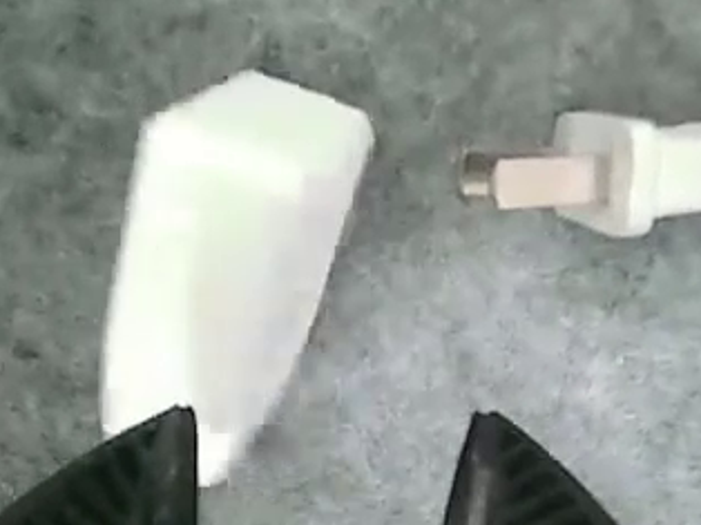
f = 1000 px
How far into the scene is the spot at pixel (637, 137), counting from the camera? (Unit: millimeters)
124 mm

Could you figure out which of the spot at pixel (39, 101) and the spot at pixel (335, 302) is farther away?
the spot at pixel (335, 302)

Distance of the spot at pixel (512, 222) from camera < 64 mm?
nope

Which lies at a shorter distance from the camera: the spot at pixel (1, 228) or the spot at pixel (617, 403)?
the spot at pixel (1, 228)

